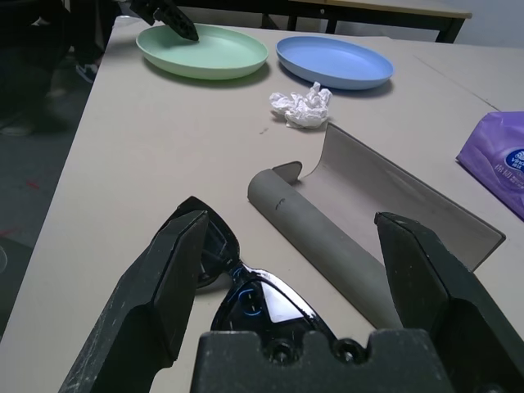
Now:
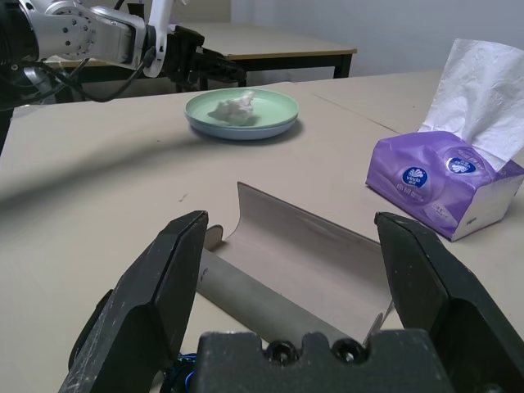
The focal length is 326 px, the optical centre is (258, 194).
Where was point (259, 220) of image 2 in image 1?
[340, 167]
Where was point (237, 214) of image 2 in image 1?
[318, 155]
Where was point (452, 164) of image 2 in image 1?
out of view
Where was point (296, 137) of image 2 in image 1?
[386, 96]
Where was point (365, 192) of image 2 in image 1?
[454, 167]
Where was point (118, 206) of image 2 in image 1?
[201, 125]
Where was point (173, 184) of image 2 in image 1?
[255, 115]
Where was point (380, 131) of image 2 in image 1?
[485, 108]
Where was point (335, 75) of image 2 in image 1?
[438, 39]
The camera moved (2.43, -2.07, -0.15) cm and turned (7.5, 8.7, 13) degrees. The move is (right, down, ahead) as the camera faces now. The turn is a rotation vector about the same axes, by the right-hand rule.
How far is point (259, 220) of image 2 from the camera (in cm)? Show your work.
Same point in image 1: (340, 167)
Lens distortion: small
With the camera's turn undone = (340, 167) rotated by (-7.5, -8.7, -13) degrees = (286, 198)
Parallax in x = 286 - 259 = 27 px
Pixels from centre = 286 - 258 = 28 px
Depth = (focal length × move right - pixels from centre × move ahead) / parallax = (326 × 2.43 - 28 × (-0.15)) / 27 = (792.18 - (-4.2)) / 27 = 796.38 / 27 = 29.5 cm
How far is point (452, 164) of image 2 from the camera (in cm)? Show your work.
Same point in image 1: out of view, so can't triangulate
Estimated depth ≈ 31.1 cm
